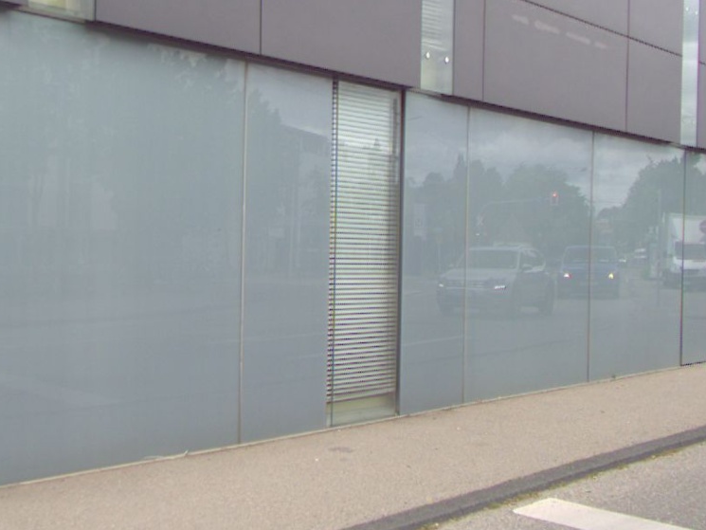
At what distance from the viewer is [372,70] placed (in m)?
8.04

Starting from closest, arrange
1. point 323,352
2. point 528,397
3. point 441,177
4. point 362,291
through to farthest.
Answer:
point 323,352 → point 362,291 → point 441,177 → point 528,397

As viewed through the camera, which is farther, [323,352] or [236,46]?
[323,352]

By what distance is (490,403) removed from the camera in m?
9.16

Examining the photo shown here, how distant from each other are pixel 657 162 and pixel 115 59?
8.15 meters

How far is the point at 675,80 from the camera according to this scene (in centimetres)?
1245

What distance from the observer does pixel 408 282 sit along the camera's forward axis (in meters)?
8.70

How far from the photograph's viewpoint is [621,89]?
11399 millimetres

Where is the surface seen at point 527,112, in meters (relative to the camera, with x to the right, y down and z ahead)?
(1.73, -1.50, 10.11)

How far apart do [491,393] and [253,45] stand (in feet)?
14.6

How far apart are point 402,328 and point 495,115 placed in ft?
7.77

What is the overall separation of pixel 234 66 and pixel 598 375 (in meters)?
6.25

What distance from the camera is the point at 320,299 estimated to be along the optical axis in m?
7.73

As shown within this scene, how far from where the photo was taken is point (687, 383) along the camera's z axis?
10.9 metres

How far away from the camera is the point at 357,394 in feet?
26.9

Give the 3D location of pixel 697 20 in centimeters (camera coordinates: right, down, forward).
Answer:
(434, -303, 1316)

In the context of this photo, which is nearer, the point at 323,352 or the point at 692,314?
the point at 323,352

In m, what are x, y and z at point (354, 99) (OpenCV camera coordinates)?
(0.00, -1.36, 8.16)

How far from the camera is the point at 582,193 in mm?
11103

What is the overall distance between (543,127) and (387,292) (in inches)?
116

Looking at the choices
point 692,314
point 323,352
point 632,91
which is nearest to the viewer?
point 323,352

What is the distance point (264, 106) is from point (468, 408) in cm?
339

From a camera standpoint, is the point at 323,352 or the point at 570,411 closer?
the point at 323,352
